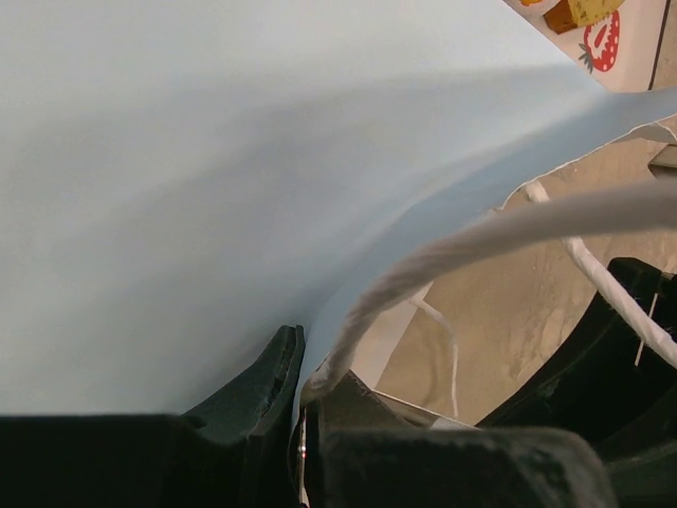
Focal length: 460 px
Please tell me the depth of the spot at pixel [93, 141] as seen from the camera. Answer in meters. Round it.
0.16 m.
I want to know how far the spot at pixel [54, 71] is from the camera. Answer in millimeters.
Looks like 150 mm.
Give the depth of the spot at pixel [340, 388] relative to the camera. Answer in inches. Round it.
Somewhere near 4 in.
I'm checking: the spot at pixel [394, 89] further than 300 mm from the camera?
no
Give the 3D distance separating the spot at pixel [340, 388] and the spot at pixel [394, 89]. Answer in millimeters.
About 107 mm, straight-line.
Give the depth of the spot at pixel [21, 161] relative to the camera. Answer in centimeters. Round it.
About 15 cm from the camera.
